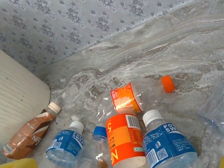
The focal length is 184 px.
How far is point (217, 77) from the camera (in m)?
0.31
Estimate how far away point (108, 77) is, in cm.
46.4
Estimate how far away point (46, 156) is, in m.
0.34
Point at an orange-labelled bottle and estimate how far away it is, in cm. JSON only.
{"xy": [126, 140], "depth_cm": 27.5}
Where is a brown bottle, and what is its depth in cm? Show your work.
Location: (29, 133)
Opposite edges: (25, 124), (41, 139)
Span in pixels = √((41 − 25)² + (139 − 124)²) = 22 px
True span ≈ 5.6 cm
Depth = focal length × true span / span in pixels = 184 × 5.6 / 22 = 46.8 cm
